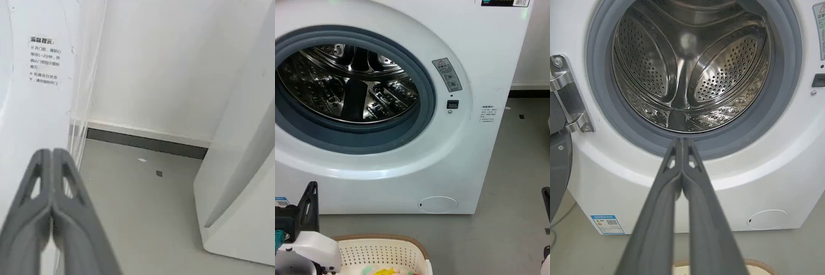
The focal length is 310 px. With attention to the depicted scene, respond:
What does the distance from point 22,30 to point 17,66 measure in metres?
0.037

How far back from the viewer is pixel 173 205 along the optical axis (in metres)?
0.835

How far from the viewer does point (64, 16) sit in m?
0.266

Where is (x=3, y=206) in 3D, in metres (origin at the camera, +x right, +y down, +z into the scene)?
(-0.188, 0.100, 0.412)

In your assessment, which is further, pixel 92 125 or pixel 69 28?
pixel 92 125

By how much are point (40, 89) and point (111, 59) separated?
1.736ft

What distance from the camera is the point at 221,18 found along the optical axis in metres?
0.768

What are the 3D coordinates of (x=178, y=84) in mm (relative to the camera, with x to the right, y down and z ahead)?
(100, -137, 856)

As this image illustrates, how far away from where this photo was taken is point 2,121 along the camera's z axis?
330 mm

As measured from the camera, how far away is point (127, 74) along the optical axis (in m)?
0.837

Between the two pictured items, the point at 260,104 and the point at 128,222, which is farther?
the point at 128,222

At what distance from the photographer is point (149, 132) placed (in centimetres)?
93.9

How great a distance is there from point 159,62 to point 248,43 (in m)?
0.197

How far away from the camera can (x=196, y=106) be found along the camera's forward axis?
0.895 metres

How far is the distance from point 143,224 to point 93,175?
0.600ft

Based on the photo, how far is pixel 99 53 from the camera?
79.9cm

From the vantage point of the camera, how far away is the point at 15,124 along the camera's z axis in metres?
0.330

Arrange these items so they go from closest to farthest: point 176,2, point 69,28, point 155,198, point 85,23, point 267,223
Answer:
1. point 69,28
2. point 85,23
3. point 267,223
4. point 176,2
5. point 155,198

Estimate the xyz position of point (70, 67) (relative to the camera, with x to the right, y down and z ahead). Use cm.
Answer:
(-6.3, -6.8, 29.3)

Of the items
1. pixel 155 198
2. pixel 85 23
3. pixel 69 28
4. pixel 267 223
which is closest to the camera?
pixel 69 28

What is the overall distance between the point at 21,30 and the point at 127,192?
2.015 feet

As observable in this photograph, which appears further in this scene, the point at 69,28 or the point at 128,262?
the point at 128,262

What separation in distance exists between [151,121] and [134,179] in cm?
17.1
